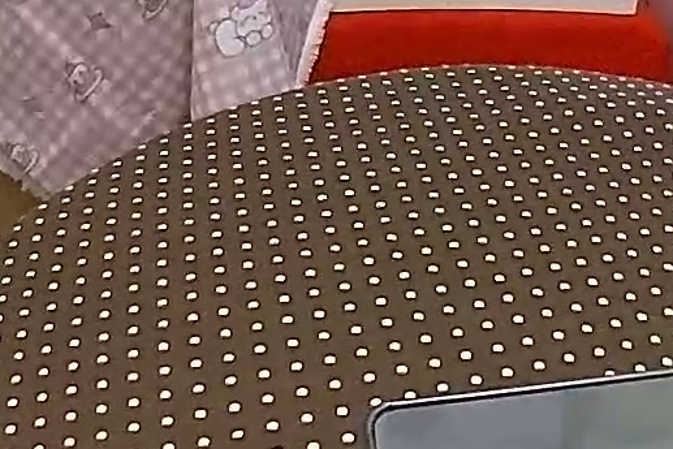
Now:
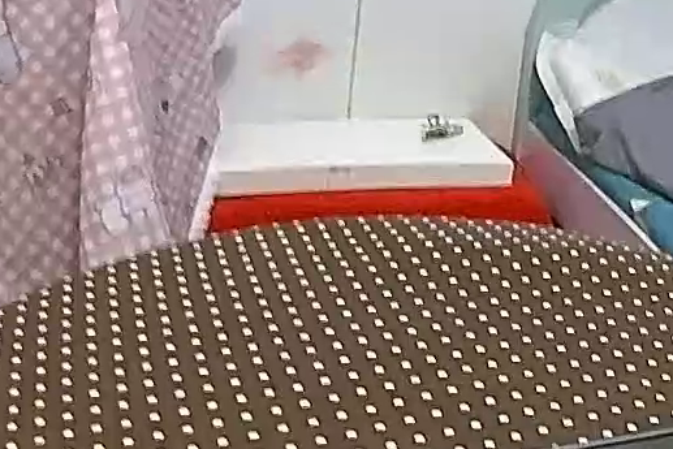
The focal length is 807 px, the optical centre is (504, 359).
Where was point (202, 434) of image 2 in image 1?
[329, 299]
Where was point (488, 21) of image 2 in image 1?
out of view
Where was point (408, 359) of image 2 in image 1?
[537, 226]
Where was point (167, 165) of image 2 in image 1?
out of view
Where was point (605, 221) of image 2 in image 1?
out of view
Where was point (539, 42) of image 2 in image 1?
out of view
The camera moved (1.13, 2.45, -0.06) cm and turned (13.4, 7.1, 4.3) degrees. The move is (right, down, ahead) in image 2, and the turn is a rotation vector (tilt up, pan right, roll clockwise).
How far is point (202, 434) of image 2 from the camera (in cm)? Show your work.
Match in image 1: (329, 299)
Lens distortion: too large to triangulate
Estimated depth ~ 28.4 cm
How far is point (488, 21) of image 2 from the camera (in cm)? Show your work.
Match in image 1: out of view, so can't triangulate
Estimated depth ~ 160.0 cm
